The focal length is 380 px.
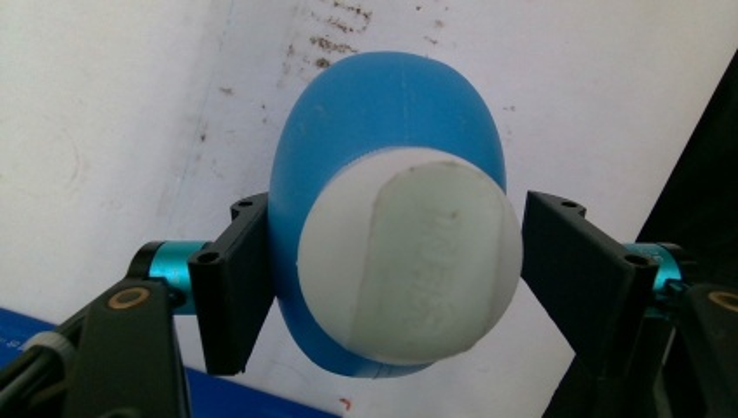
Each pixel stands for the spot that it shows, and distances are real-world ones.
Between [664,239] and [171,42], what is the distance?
1.266ft

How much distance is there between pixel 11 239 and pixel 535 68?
347 millimetres

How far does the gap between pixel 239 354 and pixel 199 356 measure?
0.216m

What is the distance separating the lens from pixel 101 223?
0.782 ft

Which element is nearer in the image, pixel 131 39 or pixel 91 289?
pixel 131 39

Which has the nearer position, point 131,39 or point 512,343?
point 131,39

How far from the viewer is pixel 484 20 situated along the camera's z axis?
0.229 meters

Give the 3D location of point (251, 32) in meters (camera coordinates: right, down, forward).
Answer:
(-0.070, -0.104, 0.222)

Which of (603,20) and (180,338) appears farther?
(180,338)

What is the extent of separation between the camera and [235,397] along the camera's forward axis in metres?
0.253

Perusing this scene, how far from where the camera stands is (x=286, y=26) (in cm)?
22.3

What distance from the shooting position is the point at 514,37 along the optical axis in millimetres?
232

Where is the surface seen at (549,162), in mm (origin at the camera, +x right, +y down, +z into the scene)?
(118, -30, 248)

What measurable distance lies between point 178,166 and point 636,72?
0.296 meters

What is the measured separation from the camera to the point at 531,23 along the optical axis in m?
0.230

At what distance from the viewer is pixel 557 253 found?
95 mm

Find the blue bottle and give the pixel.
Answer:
(383, 131)

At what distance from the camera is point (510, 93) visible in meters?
0.238
